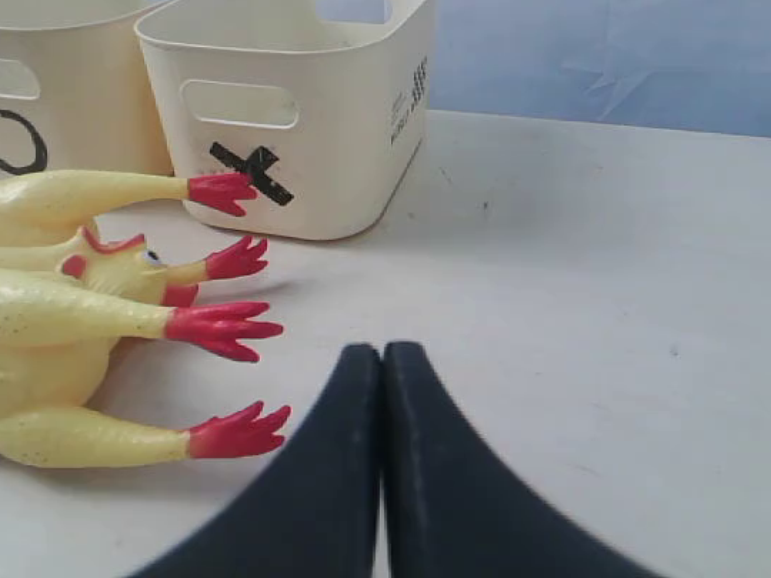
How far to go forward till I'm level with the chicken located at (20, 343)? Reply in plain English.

That'd be 16.5cm.

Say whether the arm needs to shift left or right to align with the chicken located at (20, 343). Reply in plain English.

Easy: left.

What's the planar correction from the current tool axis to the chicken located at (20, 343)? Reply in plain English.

Move the gripper 15.2cm left and 9.0cm down.

